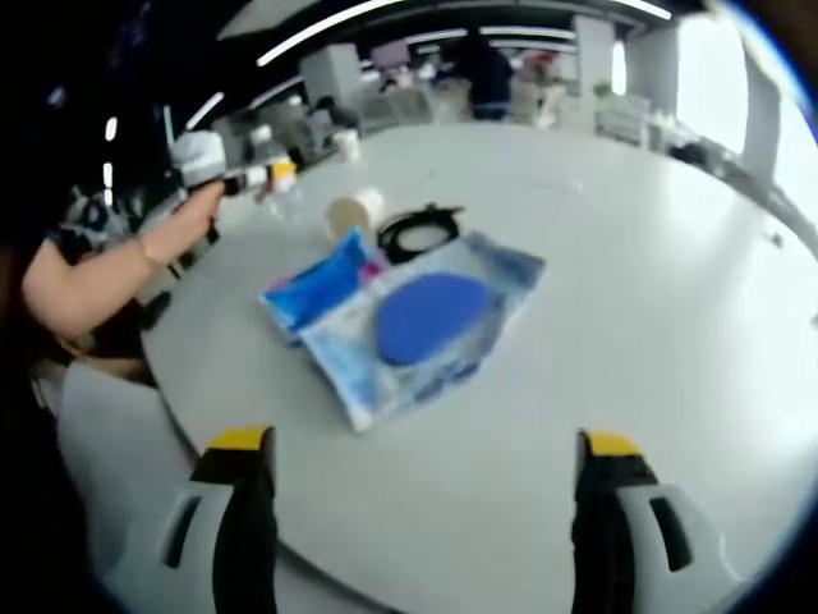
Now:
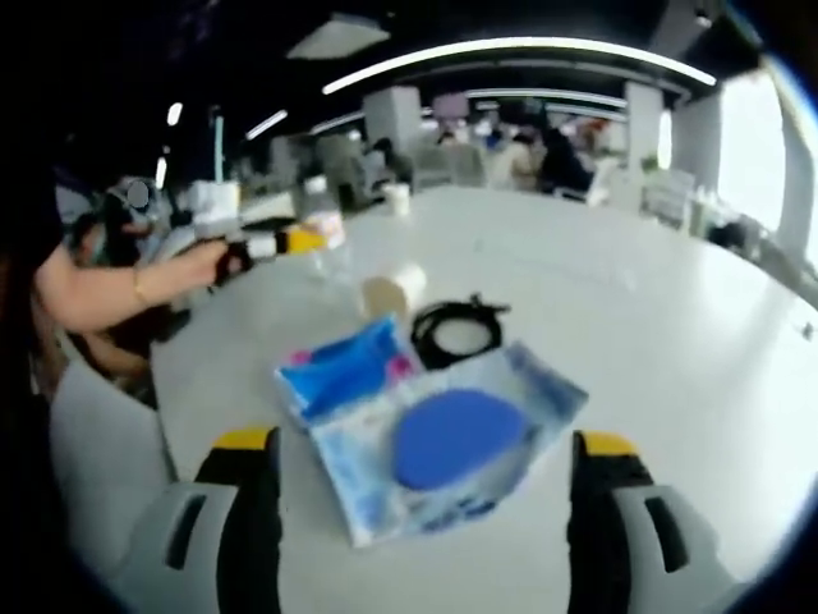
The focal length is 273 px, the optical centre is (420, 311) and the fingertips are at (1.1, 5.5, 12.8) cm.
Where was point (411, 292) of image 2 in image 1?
[371, 209]
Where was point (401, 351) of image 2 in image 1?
[370, 258]
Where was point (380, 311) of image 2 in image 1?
[345, 229]
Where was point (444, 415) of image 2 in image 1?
[416, 298]
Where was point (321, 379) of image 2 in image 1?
[303, 296]
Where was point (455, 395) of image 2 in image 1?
[424, 281]
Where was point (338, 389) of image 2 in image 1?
[318, 299]
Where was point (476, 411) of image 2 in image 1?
[444, 290]
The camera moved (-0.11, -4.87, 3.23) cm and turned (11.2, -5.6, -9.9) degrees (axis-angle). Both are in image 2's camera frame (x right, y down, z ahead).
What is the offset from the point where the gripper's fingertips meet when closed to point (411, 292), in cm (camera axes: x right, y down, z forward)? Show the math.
Same point in image 1: (371, 209)
Lens distortion: too large to triangulate
Estimated depth ≈ 30.2 cm
Right of the camera = (x - centre x) * depth / focal length = (411 - 420) * 30.2 / 273 = -1.0 cm
Down from the camera = (y - centre y) * depth / focal length = (292 - 311) * 30.2 / 273 = -2.1 cm
From the fingertips = (right, down, depth) - fingertips = (-1.0, -2.1, 30.2) - (1.1, 5.5, 12.8) = (-2.1, -7.6, 17.4) cm
Between the fingers? no
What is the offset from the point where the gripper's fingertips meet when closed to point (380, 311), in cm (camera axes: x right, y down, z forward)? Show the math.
Same point in image 1: (345, 229)
Lens distortion: too large to triangulate
Estimated depth ≈ 31.6 cm
Right of the camera = (x - centre x) * depth / focal length = (380 - 420) * 31.6 / 273 = -4.6 cm
Down from the camera = (y - centre y) * depth / focal length = (311 - 311) * 31.6 / 273 = 0.0 cm
From the fingertips = (right, down, depth) - fingertips = (-4.6, 0.0, 31.6) - (1.1, 5.5, 12.8) = (-5.7, -5.5, 18.8) cm
Between the fingers? no
